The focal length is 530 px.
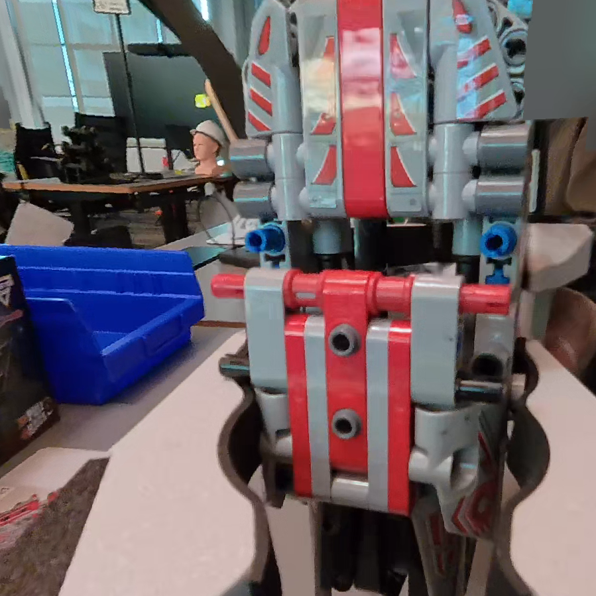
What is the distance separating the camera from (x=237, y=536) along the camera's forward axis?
7.5 cm

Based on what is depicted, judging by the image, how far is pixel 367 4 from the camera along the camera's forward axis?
0.102 m

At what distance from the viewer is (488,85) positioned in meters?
0.096

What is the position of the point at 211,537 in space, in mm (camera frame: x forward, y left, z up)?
(75, 12, -35)

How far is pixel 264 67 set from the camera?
0.368 ft

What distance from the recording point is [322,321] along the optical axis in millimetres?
107

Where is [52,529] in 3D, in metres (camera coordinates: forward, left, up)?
(0.080, 0.035, -0.035)

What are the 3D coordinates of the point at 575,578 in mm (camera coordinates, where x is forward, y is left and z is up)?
(61, -37, -37)

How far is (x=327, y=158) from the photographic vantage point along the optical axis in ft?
0.350

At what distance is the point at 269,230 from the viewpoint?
11.7 cm

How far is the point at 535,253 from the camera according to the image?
13.1 cm

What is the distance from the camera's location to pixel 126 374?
1.735ft
